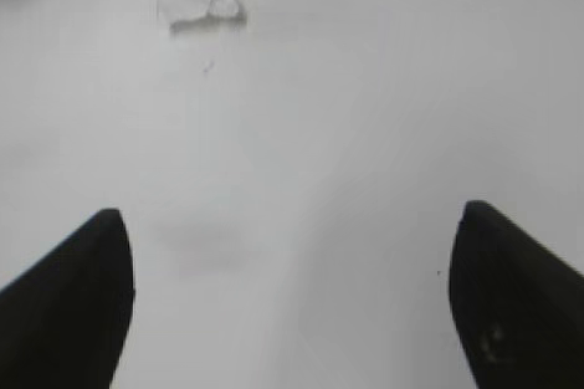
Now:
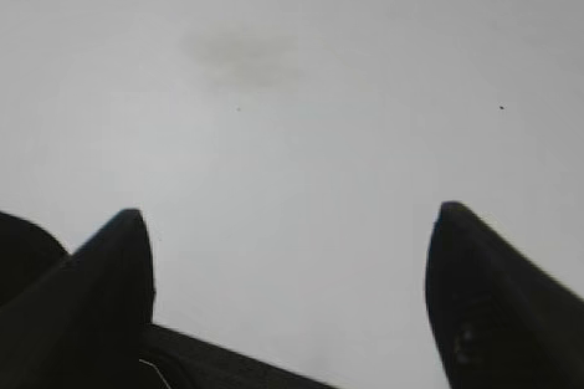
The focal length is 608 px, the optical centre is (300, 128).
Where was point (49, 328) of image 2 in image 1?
on the gripper
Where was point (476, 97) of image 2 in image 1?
[413, 267]
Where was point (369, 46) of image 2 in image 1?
[320, 225]
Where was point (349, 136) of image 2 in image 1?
[305, 311]
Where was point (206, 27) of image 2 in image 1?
[172, 218]
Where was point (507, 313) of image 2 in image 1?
on the gripper
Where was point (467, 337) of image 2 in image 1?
on the gripper
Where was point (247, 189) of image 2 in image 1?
[221, 365]
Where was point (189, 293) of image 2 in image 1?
out of view
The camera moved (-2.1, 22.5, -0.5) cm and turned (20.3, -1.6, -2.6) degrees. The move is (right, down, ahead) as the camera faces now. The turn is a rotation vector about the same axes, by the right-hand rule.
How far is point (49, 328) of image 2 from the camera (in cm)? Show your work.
Same point in image 1: it moves with the camera, so can't triangulate
Estimated depth ≈ 7.8 cm
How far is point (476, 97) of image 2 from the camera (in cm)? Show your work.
Same point in image 1: (413, 267)
Lens distortion: small
Corrected for the turn = (413, 267) rotated by (-20.3, 1.6, 2.6) degrees = (438, 534)
Parallax in y = 534 - 97 = 437 px
Pixels from centre = 534 - 128 = 406 px
Depth = (focal length * move down - pixels from centre * move ahead) / parallax = (608 * 22.5 - 406 * (-0.5)) / 437 = (13680 - (-203)) / 437 = 13883 / 437 = 31.8 cm
